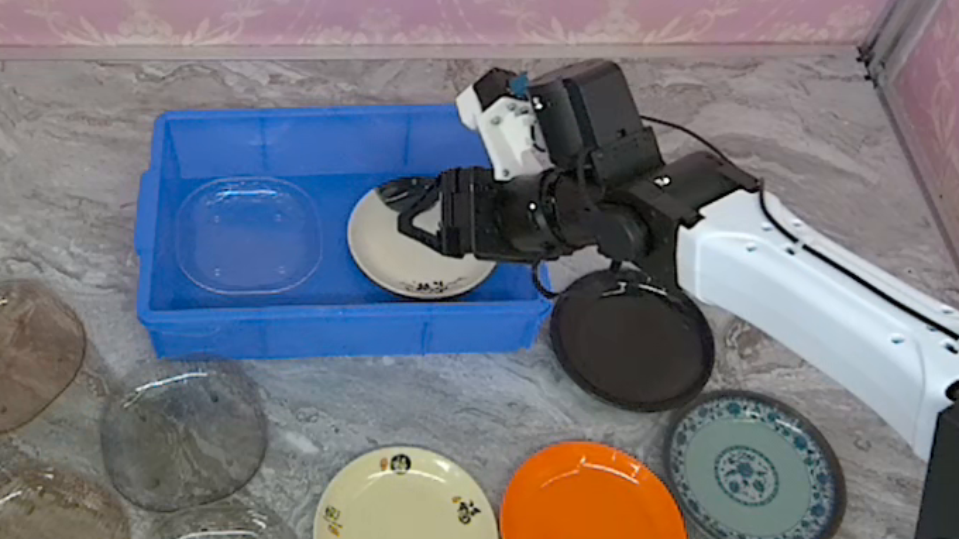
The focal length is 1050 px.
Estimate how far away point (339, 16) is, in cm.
123.5
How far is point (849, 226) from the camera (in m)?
1.082
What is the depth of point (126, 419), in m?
0.942
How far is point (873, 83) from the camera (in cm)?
125.2
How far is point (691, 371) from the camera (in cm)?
95.7
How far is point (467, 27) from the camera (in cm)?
125.5
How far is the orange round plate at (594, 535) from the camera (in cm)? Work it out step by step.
Opposite edges: (499, 535), (688, 535)
Physical size ≈ 15.5 cm
Size in pixels = 688 − 499 = 189 px
Depth = focal length × physical size / size in pixels = 1050 × 15.5 / 189 = 86.1 cm
